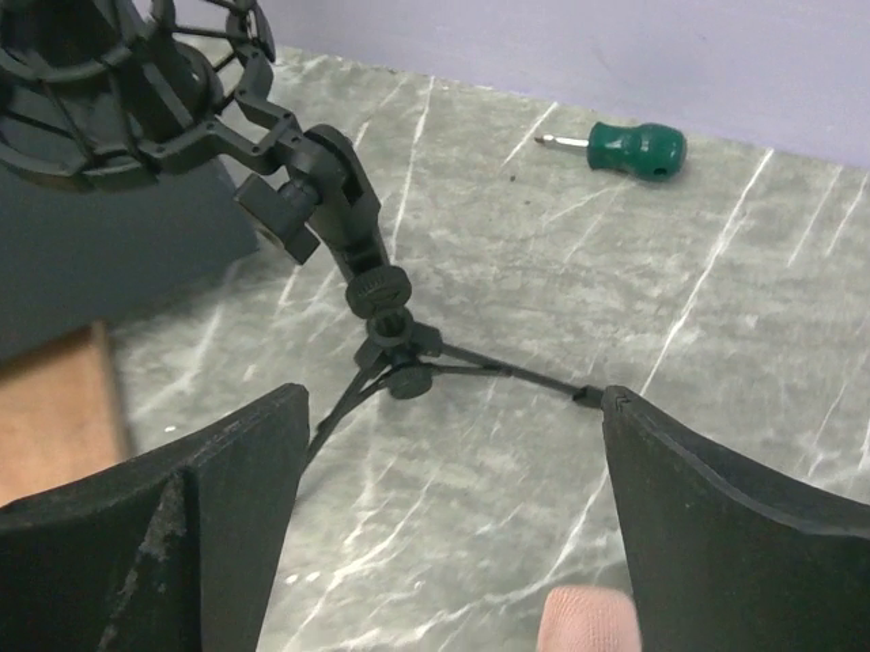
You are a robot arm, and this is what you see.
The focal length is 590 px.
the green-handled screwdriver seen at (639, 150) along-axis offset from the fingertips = 238 millimetres
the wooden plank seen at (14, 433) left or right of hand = left
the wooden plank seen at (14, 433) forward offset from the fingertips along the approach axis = 76 millimetres
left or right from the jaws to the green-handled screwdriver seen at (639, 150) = right
